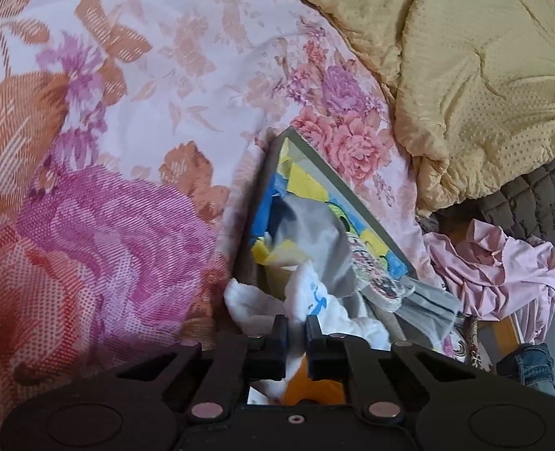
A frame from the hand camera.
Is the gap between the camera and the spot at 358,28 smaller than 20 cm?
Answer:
no
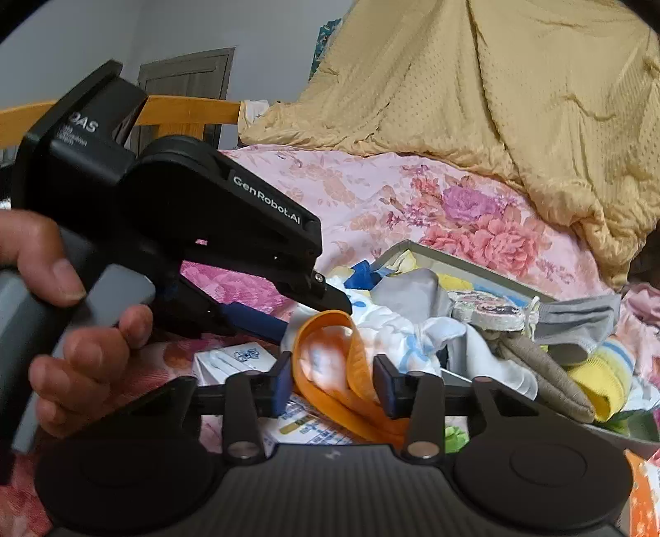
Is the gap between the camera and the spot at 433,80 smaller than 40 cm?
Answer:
no
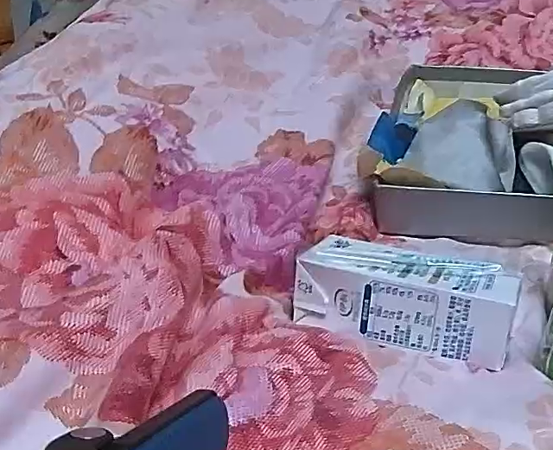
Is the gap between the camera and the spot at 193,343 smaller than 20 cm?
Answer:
no
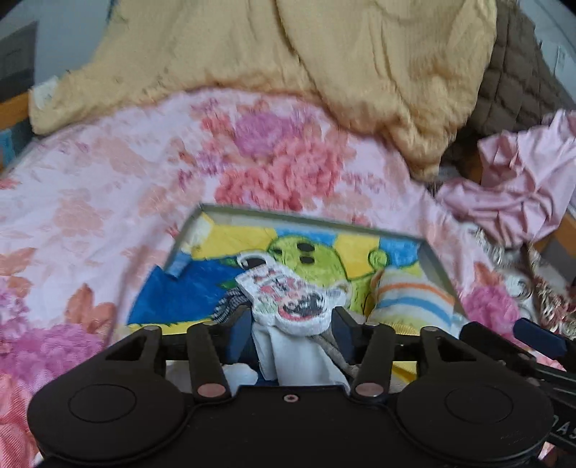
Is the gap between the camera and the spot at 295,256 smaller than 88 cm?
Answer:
yes
